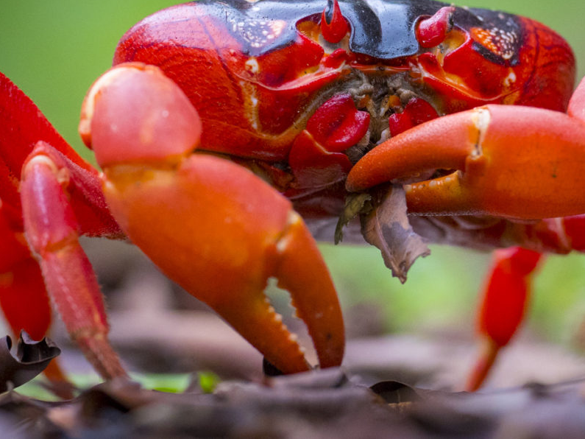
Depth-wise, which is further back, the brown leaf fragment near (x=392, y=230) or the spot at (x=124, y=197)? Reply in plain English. Of the brown leaf fragment near (x=392, y=230) and the spot at (x=124, y=197), the one farther from the camera is the brown leaf fragment near (x=392, y=230).
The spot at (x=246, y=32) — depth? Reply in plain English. Relative to the camera, the spot at (x=246, y=32) sits at a depth of 18.4 cm.
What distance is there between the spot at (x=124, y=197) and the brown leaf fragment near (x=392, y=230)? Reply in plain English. Taking depth into account, the spot at (x=124, y=197) and the brown leaf fragment near (x=392, y=230) are 5.0 cm apart.
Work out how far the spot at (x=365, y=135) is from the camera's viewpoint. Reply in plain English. The spot at (x=365, y=135) appears at a camera distance of 19.1 cm.
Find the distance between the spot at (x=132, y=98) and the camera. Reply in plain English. The picture puts the spot at (x=132, y=98) at a depth of 15.0 cm.
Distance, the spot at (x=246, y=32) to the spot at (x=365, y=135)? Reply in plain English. The actual distance between the spot at (x=246, y=32) and the spot at (x=365, y=135) is close to 3.0 cm.
